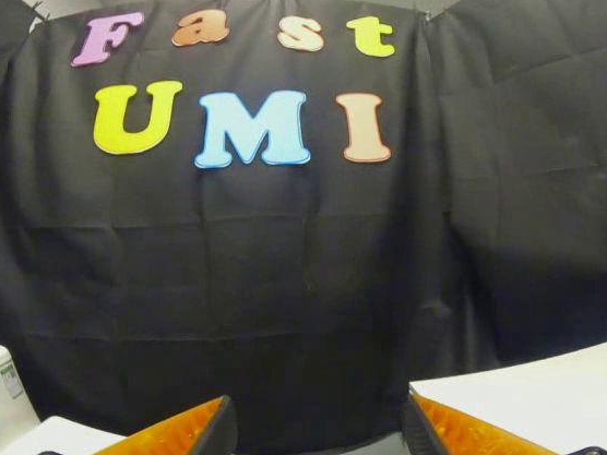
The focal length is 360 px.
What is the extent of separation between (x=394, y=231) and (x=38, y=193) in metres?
1.229

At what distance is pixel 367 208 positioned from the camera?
3.777ft

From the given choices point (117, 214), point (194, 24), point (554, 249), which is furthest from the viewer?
point (194, 24)

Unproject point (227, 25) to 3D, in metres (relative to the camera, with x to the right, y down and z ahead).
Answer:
(-0.321, -0.936, 1.207)

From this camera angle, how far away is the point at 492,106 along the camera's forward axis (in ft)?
3.141

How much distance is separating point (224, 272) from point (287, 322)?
10.22 inches

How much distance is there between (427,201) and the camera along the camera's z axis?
1135mm

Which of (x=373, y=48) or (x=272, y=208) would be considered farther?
(x=373, y=48)

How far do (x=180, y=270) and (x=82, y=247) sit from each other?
344 millimetres

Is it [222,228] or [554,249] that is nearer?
[554,249]

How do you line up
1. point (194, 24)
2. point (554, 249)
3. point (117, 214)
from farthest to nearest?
point (194, 24), point (117, 214), point (554, 249)

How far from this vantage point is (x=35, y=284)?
0.920m

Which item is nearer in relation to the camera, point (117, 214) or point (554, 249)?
point (554, 249)

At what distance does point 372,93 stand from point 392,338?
102.2 centimetres

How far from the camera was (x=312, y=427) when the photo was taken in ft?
3.452

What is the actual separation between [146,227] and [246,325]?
1.496 feet

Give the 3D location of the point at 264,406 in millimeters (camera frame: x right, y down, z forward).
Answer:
(-136, 656, 1015)

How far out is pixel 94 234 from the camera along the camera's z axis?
38.95 inches

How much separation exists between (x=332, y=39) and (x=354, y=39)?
9.4 centimetres

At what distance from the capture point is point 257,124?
3.726ft

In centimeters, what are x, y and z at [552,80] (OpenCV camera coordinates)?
(69.3, -50.4, 75.6)

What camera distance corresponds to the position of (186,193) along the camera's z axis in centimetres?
106.0

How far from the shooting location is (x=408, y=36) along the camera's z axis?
1.294 meters
